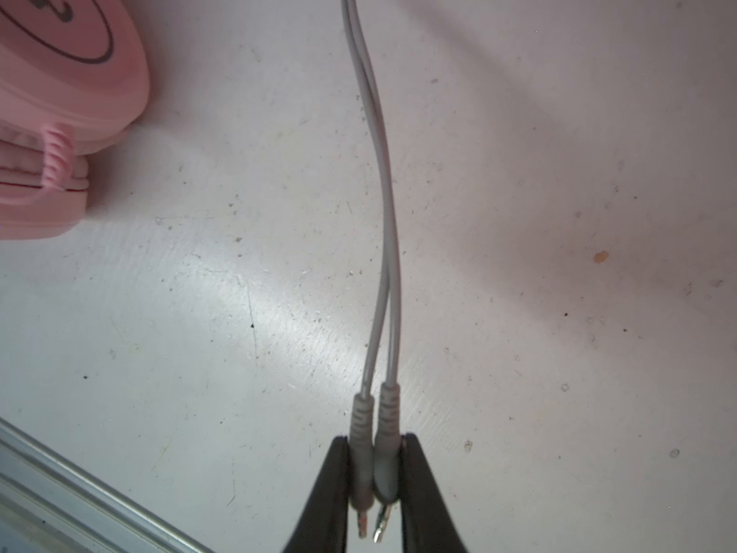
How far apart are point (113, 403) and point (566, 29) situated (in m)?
0.368

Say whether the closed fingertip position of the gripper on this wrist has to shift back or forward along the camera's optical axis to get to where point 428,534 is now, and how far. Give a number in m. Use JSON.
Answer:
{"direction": "back", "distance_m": 0.035}

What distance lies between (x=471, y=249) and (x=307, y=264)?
0.101 metres

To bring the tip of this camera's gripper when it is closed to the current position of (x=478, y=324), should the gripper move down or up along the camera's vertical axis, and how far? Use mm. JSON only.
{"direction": "up", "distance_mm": 22}

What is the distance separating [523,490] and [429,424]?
0.075 meters

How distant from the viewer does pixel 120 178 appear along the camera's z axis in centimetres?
20.4

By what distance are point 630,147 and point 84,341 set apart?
1.213 feet

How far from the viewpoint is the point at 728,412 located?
0.587ft

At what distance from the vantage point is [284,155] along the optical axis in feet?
0.615

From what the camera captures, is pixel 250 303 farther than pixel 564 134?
Yes

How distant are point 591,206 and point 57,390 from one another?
38.5cm

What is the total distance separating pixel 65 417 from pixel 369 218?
276 mm

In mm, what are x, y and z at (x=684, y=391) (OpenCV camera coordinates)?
(189, 64, 180)

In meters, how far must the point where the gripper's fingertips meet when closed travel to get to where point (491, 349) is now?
0.123

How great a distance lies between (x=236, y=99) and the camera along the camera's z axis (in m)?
0.186

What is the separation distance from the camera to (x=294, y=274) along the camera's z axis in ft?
0.655

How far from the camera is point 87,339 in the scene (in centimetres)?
22.9

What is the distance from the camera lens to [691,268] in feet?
0.553

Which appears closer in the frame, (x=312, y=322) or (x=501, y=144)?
(x=501, y=144)

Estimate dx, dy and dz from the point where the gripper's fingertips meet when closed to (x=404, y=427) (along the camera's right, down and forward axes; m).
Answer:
(0.023, 0.045, 0.113)

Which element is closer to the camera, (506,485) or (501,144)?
(501,144)

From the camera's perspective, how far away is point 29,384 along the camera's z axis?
24.3 centimetres

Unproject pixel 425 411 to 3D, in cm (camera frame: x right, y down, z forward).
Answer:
(3.8, 8.3, 20.4)

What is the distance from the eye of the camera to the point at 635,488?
7.64 inches

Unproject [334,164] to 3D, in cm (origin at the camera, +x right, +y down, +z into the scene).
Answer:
(-2.0, -6.2, 18.5)
